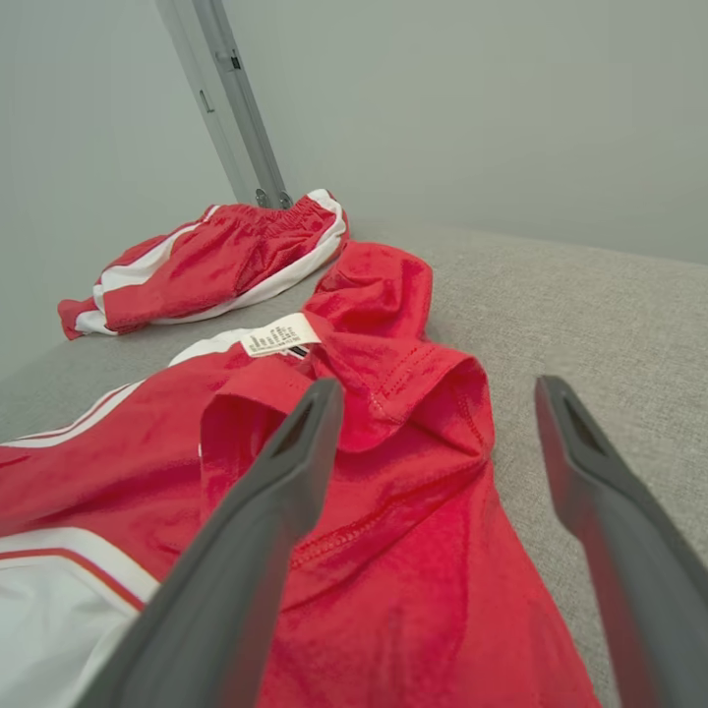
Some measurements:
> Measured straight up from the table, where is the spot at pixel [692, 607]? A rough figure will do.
Around 11 cm
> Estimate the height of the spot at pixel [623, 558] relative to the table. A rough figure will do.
Around 11 cm
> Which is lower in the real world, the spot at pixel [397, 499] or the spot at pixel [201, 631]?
The spot at pixel [397, 499]
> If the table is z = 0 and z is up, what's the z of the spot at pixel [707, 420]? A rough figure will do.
Around 0 cm
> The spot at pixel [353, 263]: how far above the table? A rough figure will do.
Around 6 cm
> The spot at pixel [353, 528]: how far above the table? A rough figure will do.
Around 3 cm
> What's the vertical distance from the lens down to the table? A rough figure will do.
Around 18 cm
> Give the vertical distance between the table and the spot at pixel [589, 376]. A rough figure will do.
Around 0 cm
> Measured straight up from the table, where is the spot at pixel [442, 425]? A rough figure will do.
Around 4 cm
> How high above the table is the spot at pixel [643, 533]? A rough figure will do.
Around 11 cm
